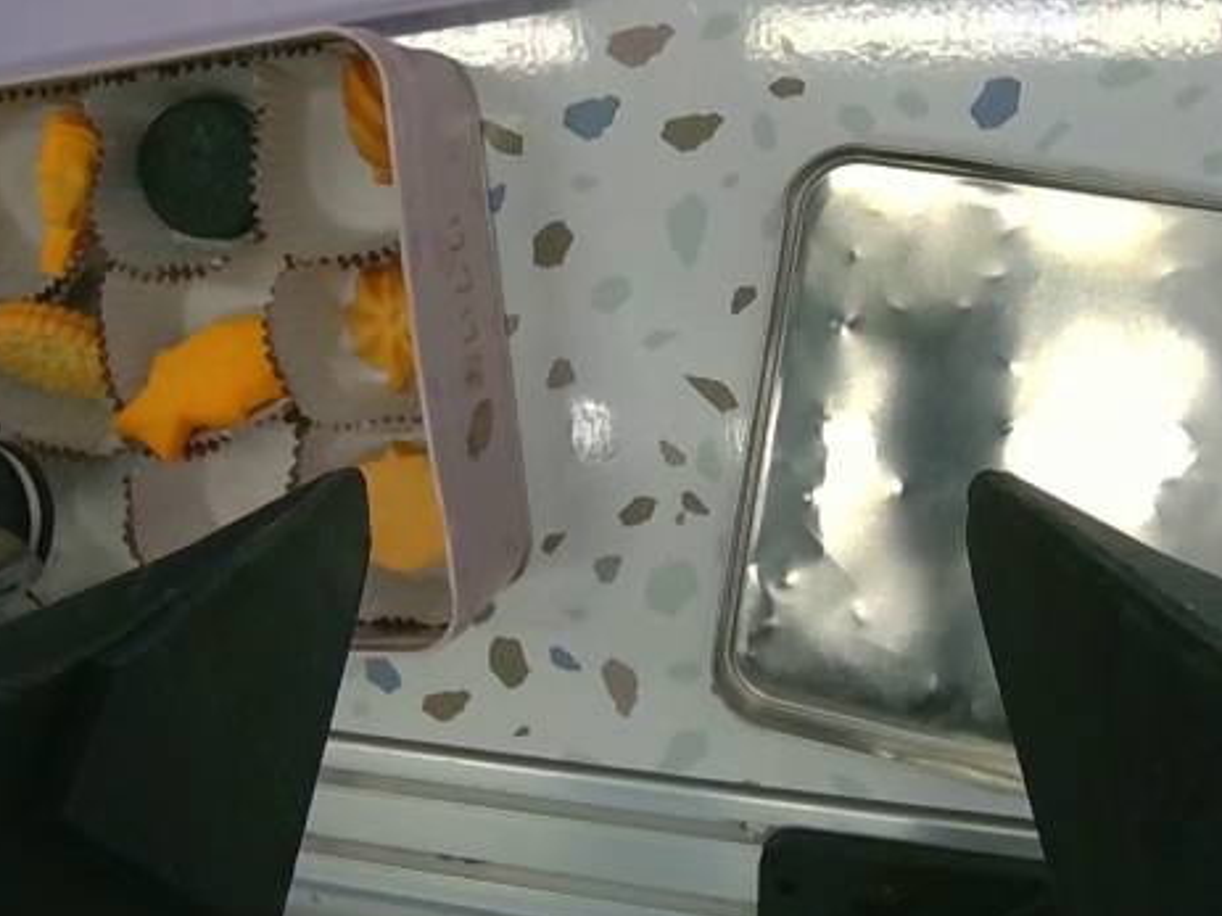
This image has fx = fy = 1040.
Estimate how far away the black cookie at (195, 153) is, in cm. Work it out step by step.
Real span ≈ 4.4 cm
Opposite edges: (194, 99), (197, 236)
Span in the image = √((197 − 194)² + (236 − 99)²) = 137 px
Depth = focal length × real span / span in the image = 1040 × 4.4 / 137 = 33.4 cm
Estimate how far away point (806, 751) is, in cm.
34.2
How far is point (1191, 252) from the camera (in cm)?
29.2
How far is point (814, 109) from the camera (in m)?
0.308
